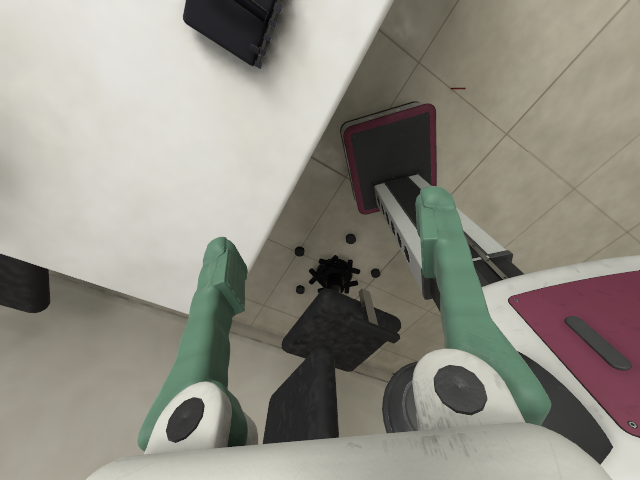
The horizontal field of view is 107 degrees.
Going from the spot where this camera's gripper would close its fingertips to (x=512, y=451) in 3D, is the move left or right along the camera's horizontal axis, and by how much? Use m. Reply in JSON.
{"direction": "right", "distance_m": 0.024}

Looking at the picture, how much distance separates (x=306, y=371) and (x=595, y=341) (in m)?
0.791

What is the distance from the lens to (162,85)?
467 millimetres

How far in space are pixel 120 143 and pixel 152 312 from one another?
1629 millimetres

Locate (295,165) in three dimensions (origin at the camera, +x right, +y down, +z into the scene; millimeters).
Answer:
(-57, -174, 553)

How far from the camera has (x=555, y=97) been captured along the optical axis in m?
1.136

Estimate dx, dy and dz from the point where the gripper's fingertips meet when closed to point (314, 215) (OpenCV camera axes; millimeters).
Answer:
(-36, -149, 1332)

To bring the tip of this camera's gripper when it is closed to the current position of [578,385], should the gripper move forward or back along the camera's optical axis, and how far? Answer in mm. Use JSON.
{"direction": "forward", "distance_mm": 67}

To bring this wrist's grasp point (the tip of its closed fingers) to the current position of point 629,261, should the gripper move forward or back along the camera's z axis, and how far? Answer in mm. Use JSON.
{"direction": "forward", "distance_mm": 140}

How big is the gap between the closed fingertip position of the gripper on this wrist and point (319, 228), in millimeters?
1384

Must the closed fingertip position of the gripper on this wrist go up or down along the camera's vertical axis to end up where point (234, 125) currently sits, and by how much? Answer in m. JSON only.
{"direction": "up", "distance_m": 0.242}

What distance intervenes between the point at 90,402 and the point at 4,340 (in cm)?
56.8

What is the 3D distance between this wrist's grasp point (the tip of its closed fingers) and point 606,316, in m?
0.305

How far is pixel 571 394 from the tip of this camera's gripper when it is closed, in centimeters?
23.8

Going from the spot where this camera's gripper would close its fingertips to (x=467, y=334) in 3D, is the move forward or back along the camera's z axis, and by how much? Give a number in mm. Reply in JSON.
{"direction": "back", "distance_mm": 77}

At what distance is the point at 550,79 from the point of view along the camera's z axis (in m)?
1.098

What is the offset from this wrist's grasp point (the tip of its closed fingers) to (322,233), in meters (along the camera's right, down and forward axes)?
(0.014, -0.039, 1.402)

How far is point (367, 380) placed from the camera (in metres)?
2.257

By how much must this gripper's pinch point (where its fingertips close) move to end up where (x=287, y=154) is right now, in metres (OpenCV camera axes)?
(-0.076, -0.192, 0.404)

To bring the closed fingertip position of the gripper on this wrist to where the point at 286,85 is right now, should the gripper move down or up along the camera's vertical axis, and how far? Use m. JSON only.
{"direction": "up", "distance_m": 0.303}
